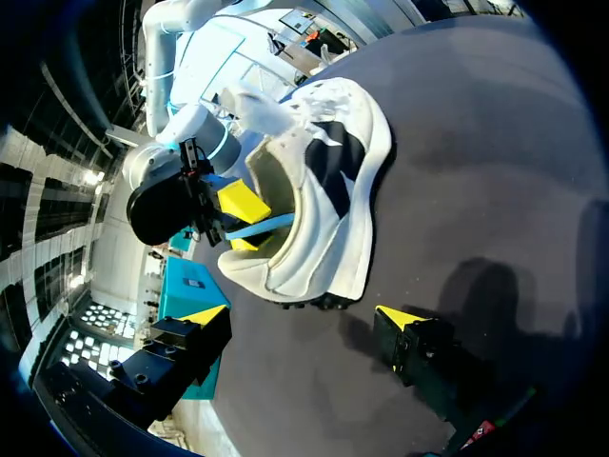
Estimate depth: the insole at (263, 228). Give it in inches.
6.0 in

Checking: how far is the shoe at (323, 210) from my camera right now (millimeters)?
152 mm

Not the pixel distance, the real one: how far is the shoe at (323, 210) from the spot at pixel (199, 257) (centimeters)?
75.0 cm

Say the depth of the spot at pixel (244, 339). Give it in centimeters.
31.0 cm

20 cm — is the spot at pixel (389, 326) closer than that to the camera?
yes

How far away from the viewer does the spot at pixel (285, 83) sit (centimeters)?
248.6 cm

